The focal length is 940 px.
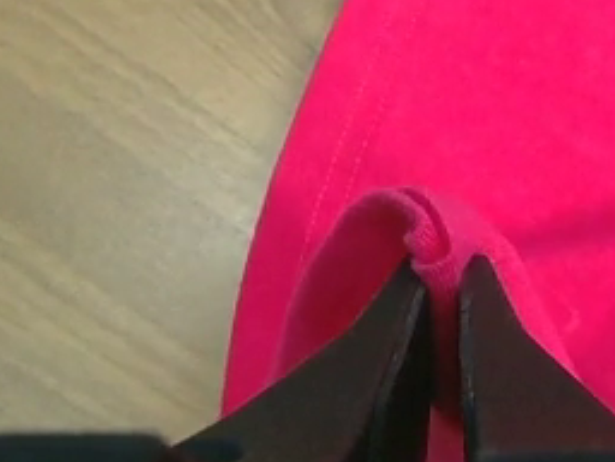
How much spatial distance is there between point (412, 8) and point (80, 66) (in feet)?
0.287

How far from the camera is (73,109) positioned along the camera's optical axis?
0.252 metres

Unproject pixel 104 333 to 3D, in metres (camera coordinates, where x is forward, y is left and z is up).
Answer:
(0.247, 0.049, -0.025)

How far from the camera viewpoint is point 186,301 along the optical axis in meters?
0.247

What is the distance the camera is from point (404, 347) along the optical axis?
0.104m

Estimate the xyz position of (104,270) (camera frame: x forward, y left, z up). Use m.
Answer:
(0.248, 0.049, -0.009)

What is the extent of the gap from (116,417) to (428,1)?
134 millimetres

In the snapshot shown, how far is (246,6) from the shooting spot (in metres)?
0.255

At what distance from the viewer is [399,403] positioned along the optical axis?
8.9cm

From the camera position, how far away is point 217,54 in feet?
0.832

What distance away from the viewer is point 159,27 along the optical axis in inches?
10.01

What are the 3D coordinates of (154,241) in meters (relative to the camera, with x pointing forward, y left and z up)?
(0.249, 0.037, -0.002)

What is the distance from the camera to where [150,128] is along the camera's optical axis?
252mm

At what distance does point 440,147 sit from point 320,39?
4.4 centimetres

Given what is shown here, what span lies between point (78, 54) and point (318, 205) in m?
0.073

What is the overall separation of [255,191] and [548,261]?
3.09 inches

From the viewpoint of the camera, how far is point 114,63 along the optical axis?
0.253 m

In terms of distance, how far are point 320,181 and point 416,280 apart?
0.396ft
